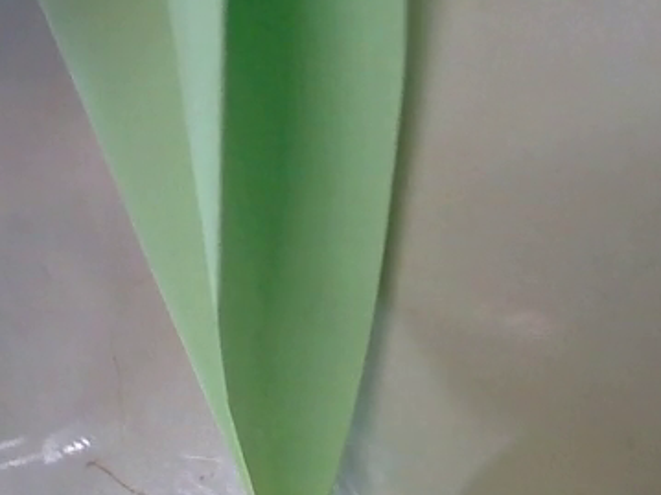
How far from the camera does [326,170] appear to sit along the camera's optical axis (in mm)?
84

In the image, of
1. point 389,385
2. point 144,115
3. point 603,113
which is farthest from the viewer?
point 144,115

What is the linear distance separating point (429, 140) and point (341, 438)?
0.039m

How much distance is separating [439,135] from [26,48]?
0.101 meters

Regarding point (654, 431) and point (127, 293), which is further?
point (127, 293)

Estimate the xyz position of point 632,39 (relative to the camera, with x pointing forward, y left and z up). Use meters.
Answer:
(0.059, -0.024, 0.016)

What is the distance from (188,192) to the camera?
108 millimetres

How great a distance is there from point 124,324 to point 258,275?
0.055m

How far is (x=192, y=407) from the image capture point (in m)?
0.123

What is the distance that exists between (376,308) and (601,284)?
0.093 ft

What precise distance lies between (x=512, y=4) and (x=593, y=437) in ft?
0.133

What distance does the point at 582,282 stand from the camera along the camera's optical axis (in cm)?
6.6

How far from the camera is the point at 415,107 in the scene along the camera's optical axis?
0.250ft

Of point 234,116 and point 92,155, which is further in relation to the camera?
point 92,155

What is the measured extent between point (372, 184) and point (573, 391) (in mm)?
30

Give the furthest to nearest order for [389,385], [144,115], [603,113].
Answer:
[144,115] → [389,385] → [603,113]

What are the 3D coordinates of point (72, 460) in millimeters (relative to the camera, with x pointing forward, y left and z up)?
(173, 64, -53)

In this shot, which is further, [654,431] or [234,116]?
[234,116]

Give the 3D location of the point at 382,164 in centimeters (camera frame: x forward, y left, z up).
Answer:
(7.9, -0.5, 0.9)

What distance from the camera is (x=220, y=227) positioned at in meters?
0.094

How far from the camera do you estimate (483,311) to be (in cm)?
7.5

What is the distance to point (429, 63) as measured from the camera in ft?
0.242

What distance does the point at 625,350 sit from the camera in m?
0.064
